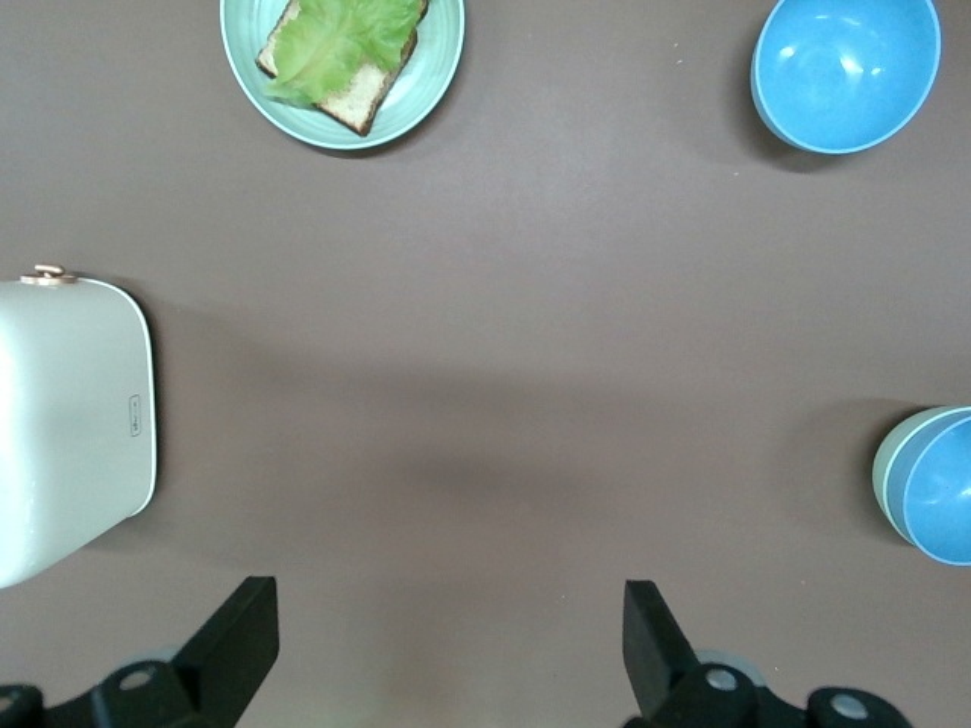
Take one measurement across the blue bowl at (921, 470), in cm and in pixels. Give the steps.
Real span ≈ 12.1 cm
Edges: (922, 413), (922, 551)
Span in the image = 551 − 413 = 138 px
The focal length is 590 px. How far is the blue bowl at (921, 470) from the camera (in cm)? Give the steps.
Distance = focal length × real span ÷ span in the image = 590 × 12.1 ÷ 138 = 51.7 cm
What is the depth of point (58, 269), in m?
0.50
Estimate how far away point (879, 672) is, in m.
0.59
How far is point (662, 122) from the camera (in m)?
0.50
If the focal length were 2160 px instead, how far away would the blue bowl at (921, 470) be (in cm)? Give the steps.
Distance = focal length × real span ÷ span in the image = 2160 × 12.1 ÷ 138 = 189.4 cm
